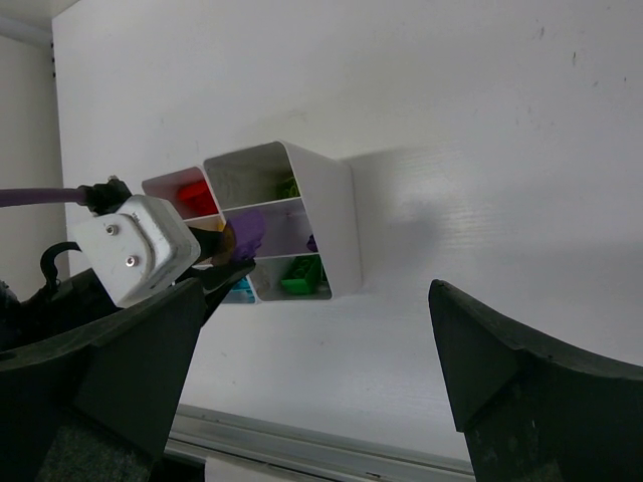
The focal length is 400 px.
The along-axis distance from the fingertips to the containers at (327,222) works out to 17.2 centimetres.
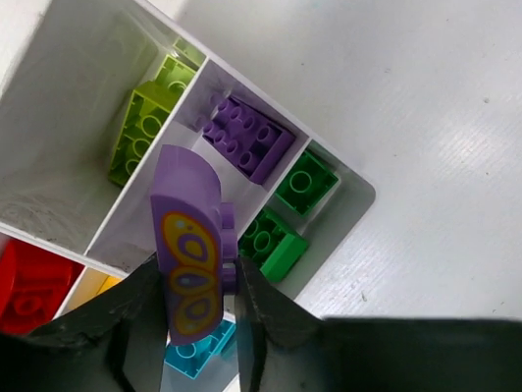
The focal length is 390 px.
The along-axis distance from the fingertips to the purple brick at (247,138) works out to 8.8 centimetres.
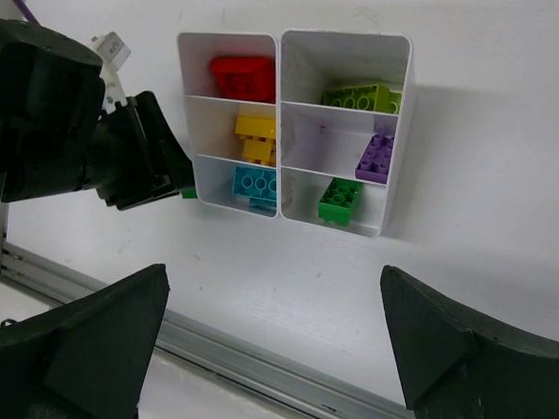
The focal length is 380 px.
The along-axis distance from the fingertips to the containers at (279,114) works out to 18.3 centimetres.
